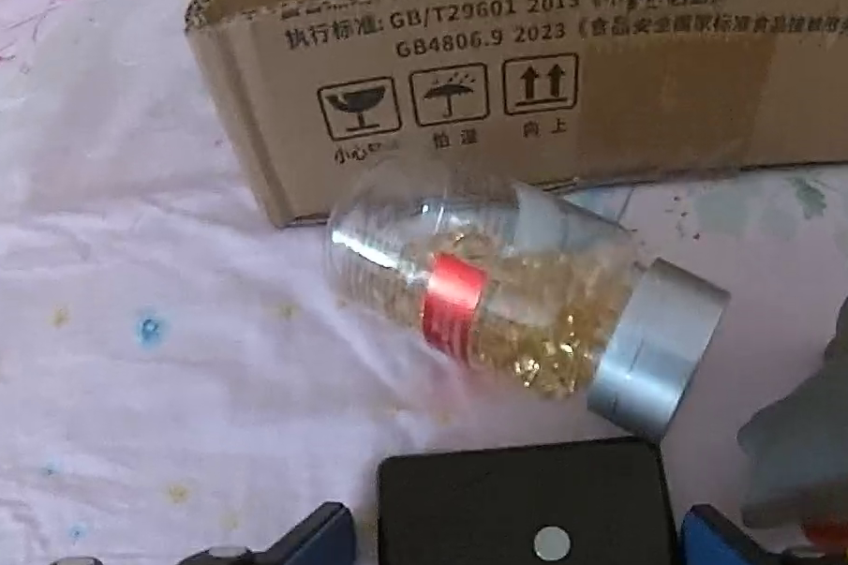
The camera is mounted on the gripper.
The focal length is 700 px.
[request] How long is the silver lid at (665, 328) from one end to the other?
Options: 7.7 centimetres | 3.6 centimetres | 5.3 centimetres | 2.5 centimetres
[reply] 3.6 centimetres
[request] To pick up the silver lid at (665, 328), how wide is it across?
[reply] 1.8 centimetres
